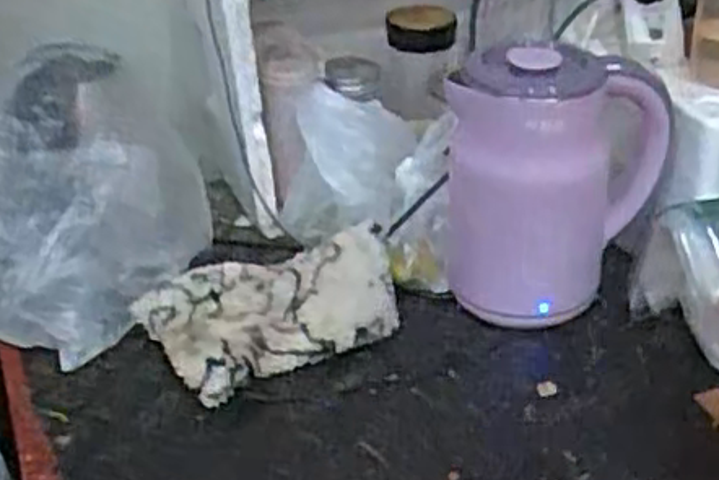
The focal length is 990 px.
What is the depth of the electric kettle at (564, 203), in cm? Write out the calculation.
Endpoints: (542, 41), (542, 328)
Actual size ≈ 27.3 cm
Size in pixels = 328 − 41 = 287 px
Depth = focal length × actual size ÷ size in pixels = 990 × 27.3 ÷ 287 = 94.2 cm
